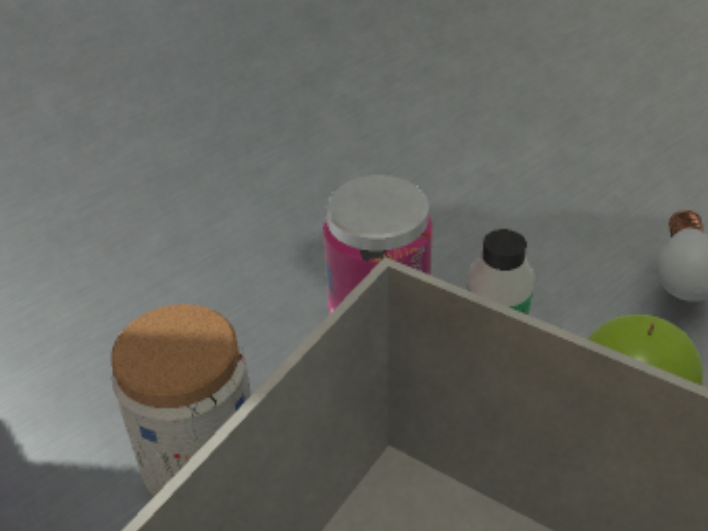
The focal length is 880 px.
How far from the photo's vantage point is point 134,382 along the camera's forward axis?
1.682 feet

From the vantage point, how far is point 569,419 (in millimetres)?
492

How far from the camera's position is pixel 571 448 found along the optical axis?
0.506 metres

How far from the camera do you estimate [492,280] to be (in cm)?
62.8

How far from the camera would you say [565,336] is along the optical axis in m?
0.460

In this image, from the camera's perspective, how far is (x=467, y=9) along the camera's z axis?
1.122 m
